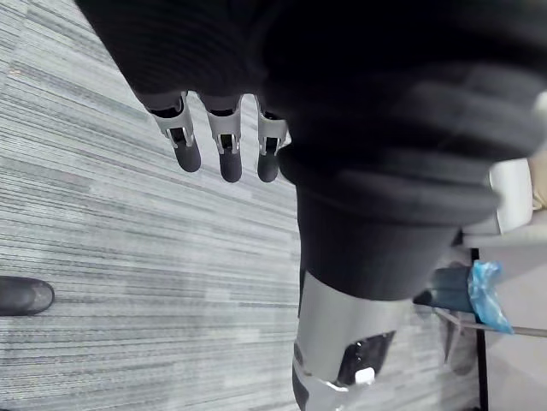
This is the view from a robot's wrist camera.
point x=183, y=292 depth (millimeters) = 614
farther one between point x=239, y=239 and point x=430, y=397 = point x=430, y=397
d(point x=132, y=128, point x=183, y=292) (millimeters) = 395
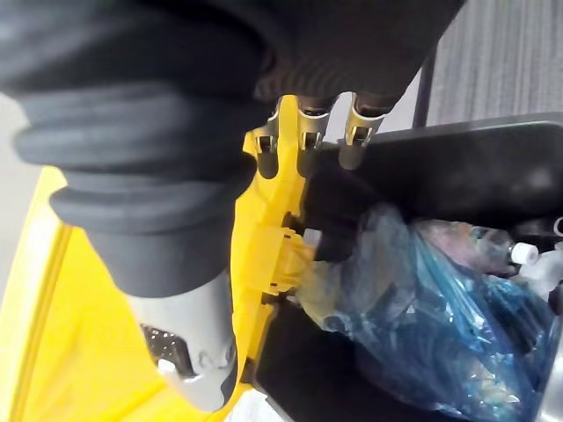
point x=437, y=63 depth (millimeters) = 707
farther one between point x=468, y=376 and point x=422, y=30 = point x=468, y=376
d(point x=203, y=382, point x=215, y=113) (millimeters) = 73
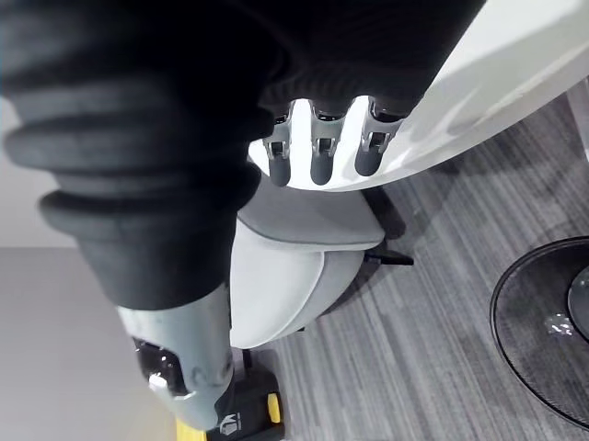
point x=352, y=230 depth (millimeters) = 636
farther one between point x=561, y=69 and point x=365, y=283 = point x=365, y=283
d(point x=352, y=230, point x=179, y=406) (millimeters) = 596
